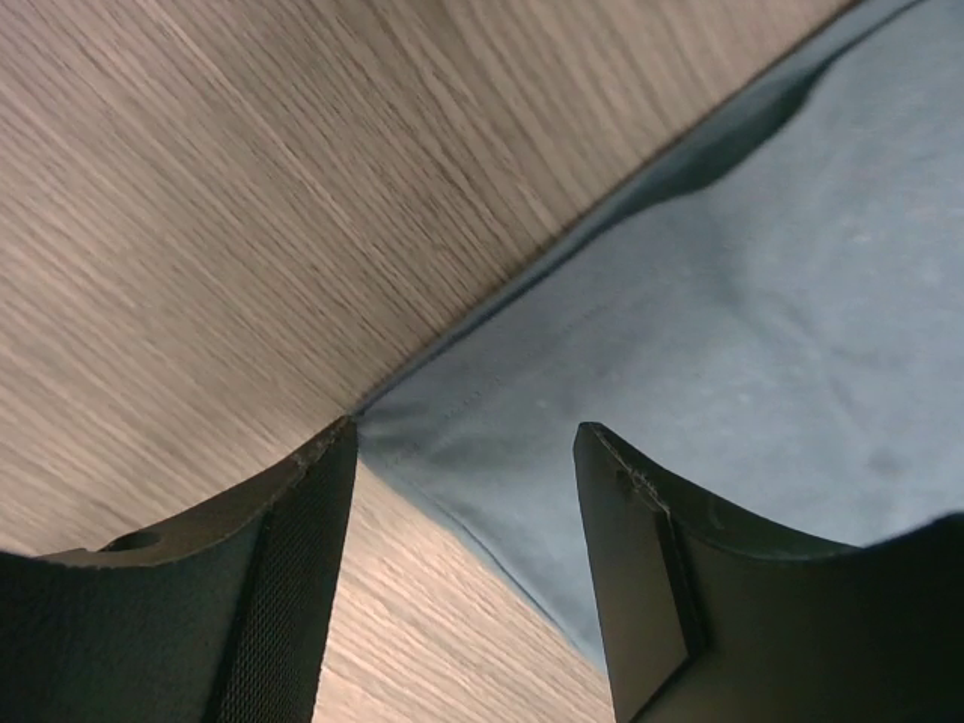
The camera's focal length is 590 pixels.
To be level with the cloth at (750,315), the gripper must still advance 3.0 cm.
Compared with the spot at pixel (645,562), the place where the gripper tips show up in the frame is higher.
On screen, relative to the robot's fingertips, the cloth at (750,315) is higher.
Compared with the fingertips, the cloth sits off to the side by 7.6 cm right.
